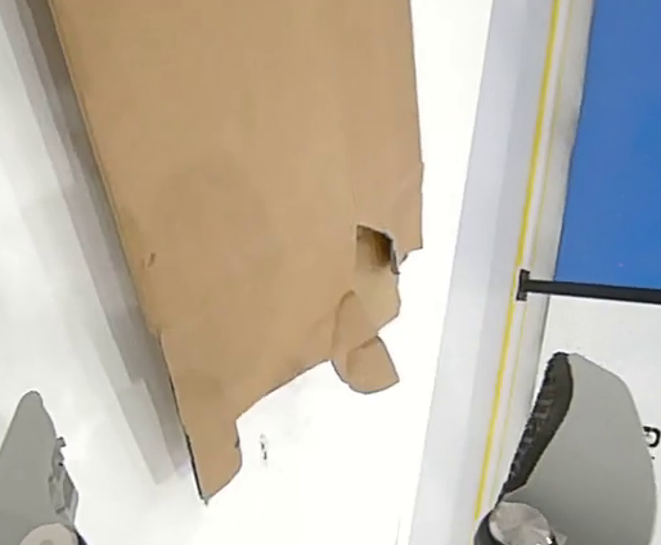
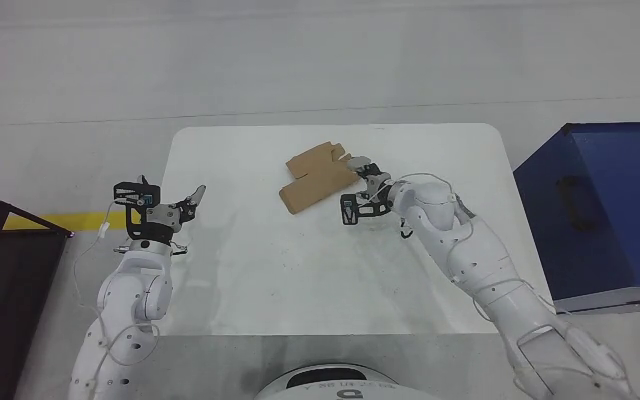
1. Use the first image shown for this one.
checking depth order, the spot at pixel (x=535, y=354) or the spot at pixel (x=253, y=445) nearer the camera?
the spot at pixel (x=253, y=445)
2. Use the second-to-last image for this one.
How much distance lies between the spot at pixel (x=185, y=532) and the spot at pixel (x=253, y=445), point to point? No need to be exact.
4 centimeters
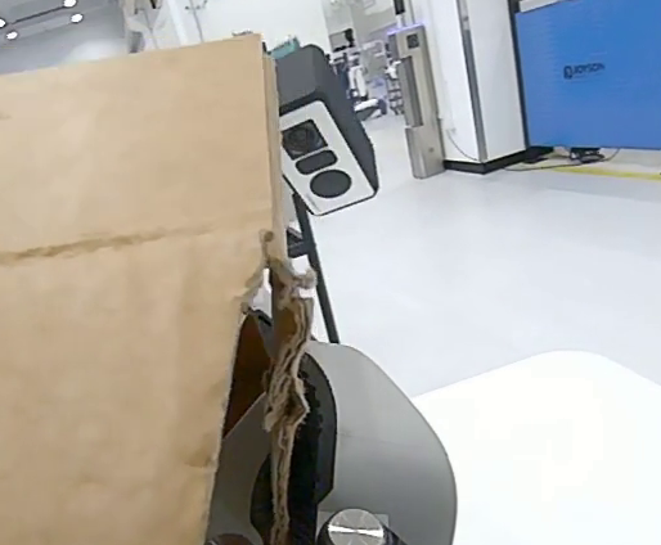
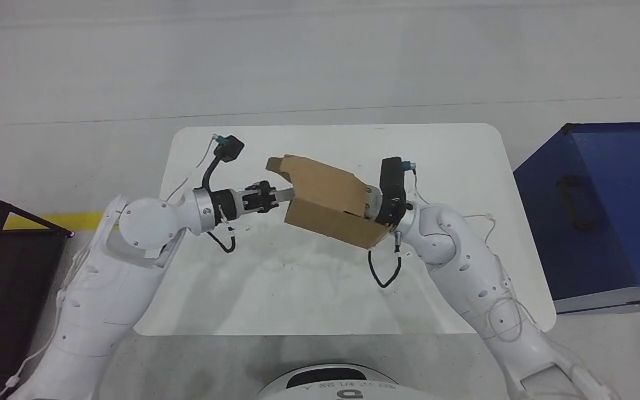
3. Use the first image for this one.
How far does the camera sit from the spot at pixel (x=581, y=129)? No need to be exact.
267 centimeters
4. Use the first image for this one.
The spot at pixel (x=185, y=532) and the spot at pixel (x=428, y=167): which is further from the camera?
the spot at pixel (x=428, y=167)
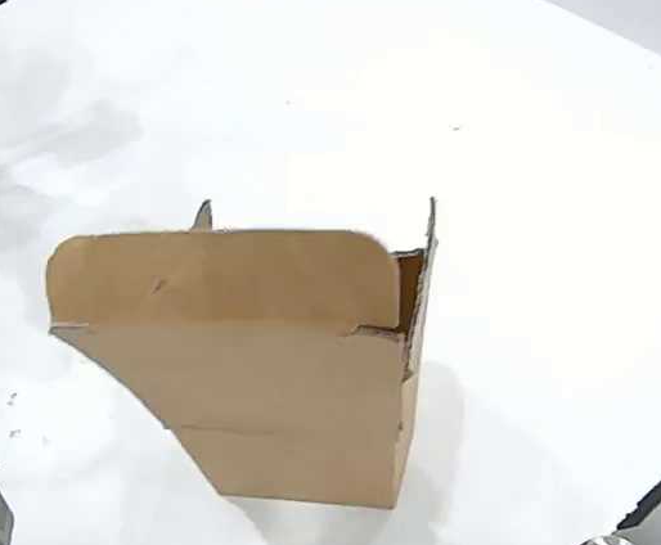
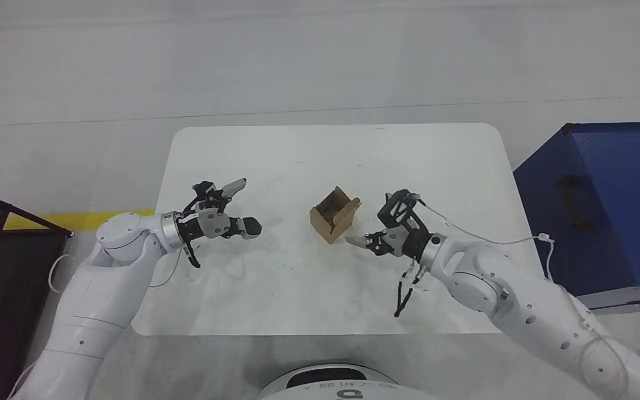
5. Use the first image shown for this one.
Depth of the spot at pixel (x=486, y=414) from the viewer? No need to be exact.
231 centimeters
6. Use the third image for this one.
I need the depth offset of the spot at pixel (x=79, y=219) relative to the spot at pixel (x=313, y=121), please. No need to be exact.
-17 centimeters
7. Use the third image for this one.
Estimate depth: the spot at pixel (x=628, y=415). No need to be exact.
53 centimeters
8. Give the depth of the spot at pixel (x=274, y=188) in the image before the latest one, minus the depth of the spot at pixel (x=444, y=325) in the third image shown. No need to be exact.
-199 centimeters
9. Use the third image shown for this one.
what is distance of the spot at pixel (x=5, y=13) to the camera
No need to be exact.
593 centimeters
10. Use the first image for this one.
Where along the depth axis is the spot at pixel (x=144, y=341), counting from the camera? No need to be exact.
18 centimeters
